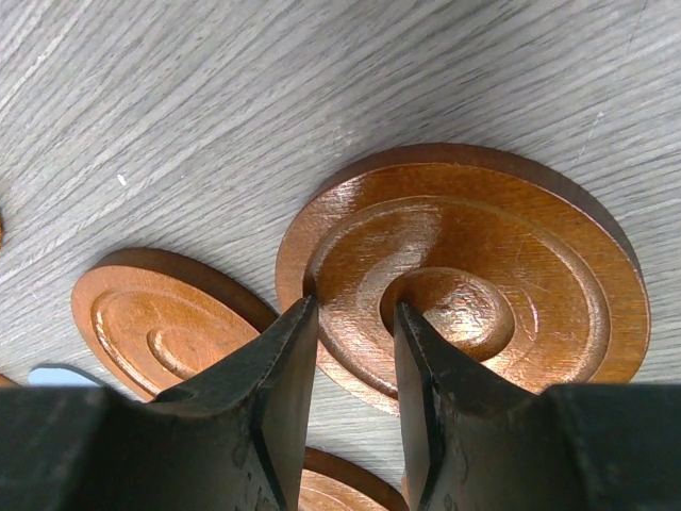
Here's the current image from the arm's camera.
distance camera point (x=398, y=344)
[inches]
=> 4.9 in
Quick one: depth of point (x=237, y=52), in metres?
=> 0.118 m
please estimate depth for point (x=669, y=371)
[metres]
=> 0.133 m
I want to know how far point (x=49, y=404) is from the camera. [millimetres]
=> 34 mm
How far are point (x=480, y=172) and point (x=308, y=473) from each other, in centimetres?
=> 18.5 cm
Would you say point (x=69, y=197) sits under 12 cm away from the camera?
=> no
